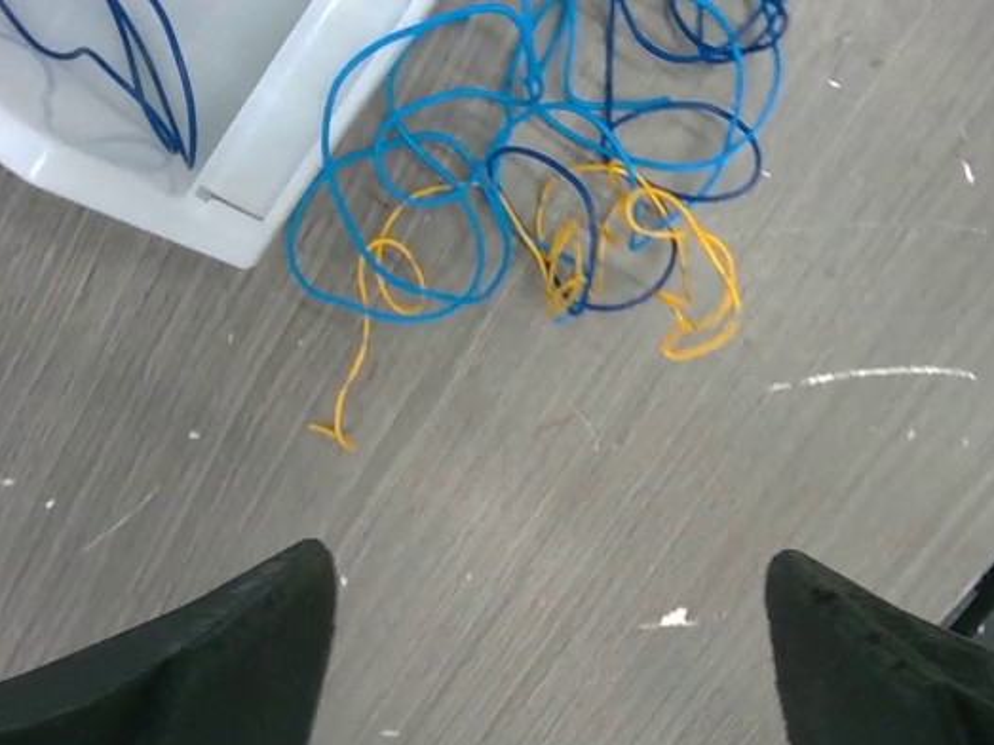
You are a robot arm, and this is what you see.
(1) Need the left-right offset of the white bin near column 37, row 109 wrt the fingertips.
Solution: Should be 11.9 cm to the left.
(2) If we only count the gripper's forward direction, how far is the white bin from the fingertips?
Solution: Approximately 10.2 cm.
